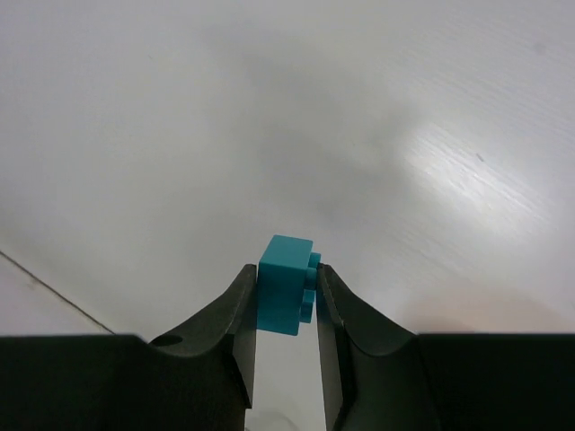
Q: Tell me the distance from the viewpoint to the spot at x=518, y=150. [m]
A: 0.283 metres
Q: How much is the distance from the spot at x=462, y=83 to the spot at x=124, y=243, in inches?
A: 14.9 inches
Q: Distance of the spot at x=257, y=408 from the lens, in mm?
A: 408 millimetres
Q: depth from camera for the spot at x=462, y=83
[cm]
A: 28.3 centimetres
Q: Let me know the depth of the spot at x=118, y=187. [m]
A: 0.389 metres
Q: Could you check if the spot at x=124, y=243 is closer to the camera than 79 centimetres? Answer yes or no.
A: yes
